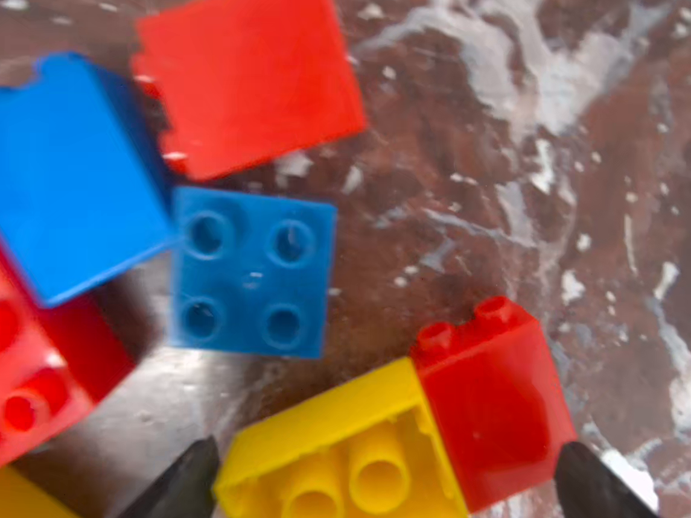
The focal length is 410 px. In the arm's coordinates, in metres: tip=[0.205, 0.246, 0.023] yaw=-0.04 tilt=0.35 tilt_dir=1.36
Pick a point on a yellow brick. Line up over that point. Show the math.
Yellow brick: at (338, 491)
Going straight down, the gripper lands at: (378, 458)
Gap right in the picture ≈ -0.009 m
Gap up in the picture ≈ -0.002 m
Picture right, in the arm's axes = (cos(yaw), sin(yaw)) = (cos(-0.04), sin(-0.04)) = (0.999, -0.040)
Picture up, in the arm's axes = (-sin(yaw), cos(yaw)) = (0.040, 0.999)
Move = gap right × picture right + gap up × picture up = -0.009 × (0.999, -0.040) + (-0.002) × (0.040, 0.999) = (-0.009, -0.002) m
Target = tip + move = (0.205, 0.246) + (-0.009, -0.002) = (0.196, 0.244) m
Length of the move = √((-0.009)² + (-0.002)²) = 0.009 m
Lined up already (within 0.02 m)? 0.009 < 0.02, so yes
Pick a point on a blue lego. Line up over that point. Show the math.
Blue lego: at (253, 250)
Going straight down, the gripper lands at: (378, 458)
Gap right in the picture ≈ -0.026 m
Gap up in the picture ≈ 0.047 m
Picture right, in the arm's axes = (cos(yaw), sin(yaw)) = (cos(-0.04), sin(-0.04)) = (0.999, -0.040)
Picture up, in the arm's axes = (-sin(yaw), cos(yaw)) = (0.040, 0.999)
Move = gap right × picture right + gap up × picture up = -0.026 × (0.999, -0.040) + 0.047 × (0.040, 0.999) = (-0.024, 0.048) m
Target = tip + move = (0.205, 0.246) + (-0.024, 0.048) = (0.181, 0.294) m
Length of the move = √((-0.024)² + 0.048²) = 0.054 m
Lined up already (within 0.02 m)? 0.054 ≥ 0.02, so no
